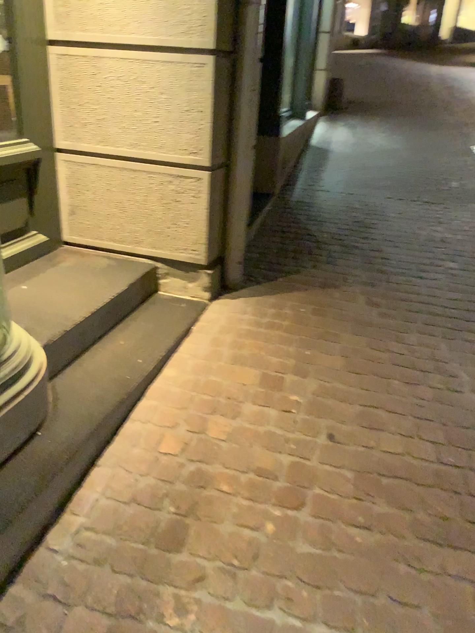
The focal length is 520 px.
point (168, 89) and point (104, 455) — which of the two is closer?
point (104, 455)

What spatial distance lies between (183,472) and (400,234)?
2659mm

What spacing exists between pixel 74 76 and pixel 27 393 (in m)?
1.58

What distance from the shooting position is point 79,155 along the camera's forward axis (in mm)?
2598

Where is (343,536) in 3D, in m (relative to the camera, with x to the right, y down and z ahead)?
(0.31, 0.65, 1.51)

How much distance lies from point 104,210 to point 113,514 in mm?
1625

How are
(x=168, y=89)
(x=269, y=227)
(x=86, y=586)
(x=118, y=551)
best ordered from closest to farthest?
(x=86, y=586) < (x=118, y=551) < (x=168, y=89) < (x=269, y=227)

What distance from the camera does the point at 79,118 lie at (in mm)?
2521

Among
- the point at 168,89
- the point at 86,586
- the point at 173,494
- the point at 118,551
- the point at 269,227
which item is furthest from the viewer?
the point at 269,227

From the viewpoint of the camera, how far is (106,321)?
2.31 meters

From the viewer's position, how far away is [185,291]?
2.69 metres

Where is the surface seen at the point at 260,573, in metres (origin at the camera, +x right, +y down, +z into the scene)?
(0.06, 0.70, 1.39)

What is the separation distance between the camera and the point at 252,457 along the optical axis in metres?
1.76

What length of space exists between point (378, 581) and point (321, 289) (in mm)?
1707

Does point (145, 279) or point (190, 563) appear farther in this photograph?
point (145, 279)

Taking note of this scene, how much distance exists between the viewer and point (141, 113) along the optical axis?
243 cm

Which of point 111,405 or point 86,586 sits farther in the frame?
point 111,405

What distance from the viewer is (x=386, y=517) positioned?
158 centimetres

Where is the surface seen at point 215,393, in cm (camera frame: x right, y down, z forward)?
(-8, 33, 205)

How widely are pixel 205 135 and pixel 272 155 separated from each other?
2147mm

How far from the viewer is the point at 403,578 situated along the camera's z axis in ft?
4.61

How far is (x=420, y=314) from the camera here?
270cm

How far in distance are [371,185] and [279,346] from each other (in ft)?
9.62
